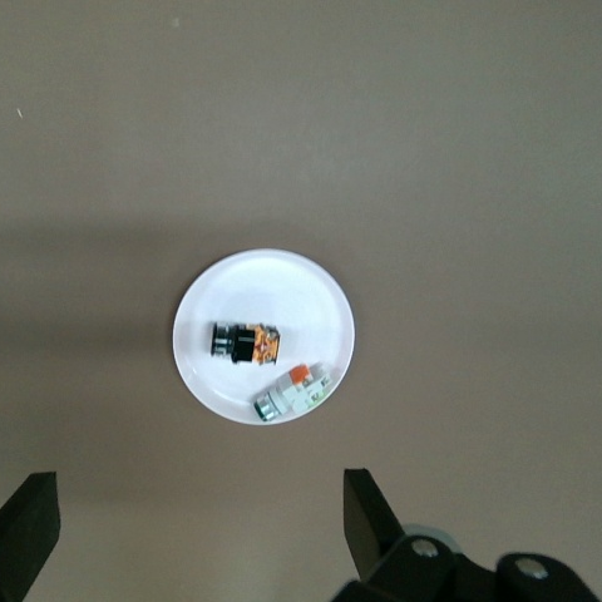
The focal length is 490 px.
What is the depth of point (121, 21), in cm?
43.6
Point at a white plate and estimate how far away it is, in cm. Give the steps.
Pixel: (281, 289)
Endpoints: (173, 337), (354, 337)
Apparent size = 354 − 173 = 181 px
Actual size ≈ 18.3 cm
Depth = focal length × actual size / apparent size = 490 × 18.3 / 181 = 49.5 cm
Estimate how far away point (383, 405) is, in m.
0.529
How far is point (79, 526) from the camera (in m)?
0.551
